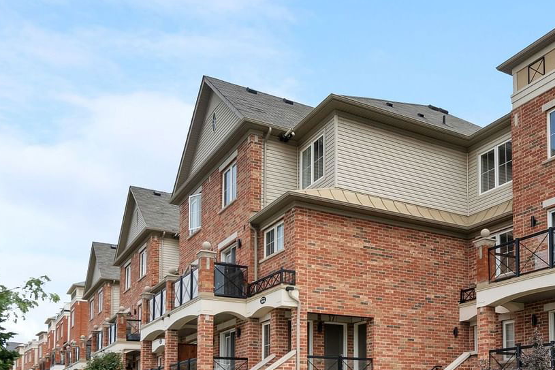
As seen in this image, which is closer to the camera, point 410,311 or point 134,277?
point 410,311

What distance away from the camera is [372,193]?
76.5ft

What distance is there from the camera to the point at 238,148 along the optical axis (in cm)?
2575

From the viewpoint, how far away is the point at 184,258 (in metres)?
30.7

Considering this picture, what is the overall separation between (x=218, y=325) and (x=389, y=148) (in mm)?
8497

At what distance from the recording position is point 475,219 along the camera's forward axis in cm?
2383

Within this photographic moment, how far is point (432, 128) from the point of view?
78.9 ft

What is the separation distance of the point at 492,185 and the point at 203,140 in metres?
10.9

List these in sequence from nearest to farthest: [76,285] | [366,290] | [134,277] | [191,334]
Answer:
[366,290] < [191,334] < [134,277] < [76,285]

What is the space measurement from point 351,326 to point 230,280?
4.01m

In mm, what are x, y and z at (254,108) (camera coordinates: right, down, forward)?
(-728, -2504, 26524)

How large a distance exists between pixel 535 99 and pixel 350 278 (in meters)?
6.94

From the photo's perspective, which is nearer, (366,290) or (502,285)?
(502,285)

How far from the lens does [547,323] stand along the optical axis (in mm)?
18512

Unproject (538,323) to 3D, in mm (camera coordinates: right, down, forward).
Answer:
(6307, 3350, 18718)

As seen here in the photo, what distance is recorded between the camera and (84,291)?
192ft

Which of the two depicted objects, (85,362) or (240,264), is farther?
(85,362)

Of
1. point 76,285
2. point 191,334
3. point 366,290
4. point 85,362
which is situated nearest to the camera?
point 366,290

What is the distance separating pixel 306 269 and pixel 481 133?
24.1ft

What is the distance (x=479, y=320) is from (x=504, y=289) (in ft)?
4.78

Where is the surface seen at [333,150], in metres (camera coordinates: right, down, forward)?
(1.62, -1.00, 23.10)

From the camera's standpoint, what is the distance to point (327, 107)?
903 inches

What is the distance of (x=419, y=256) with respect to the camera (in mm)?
23257
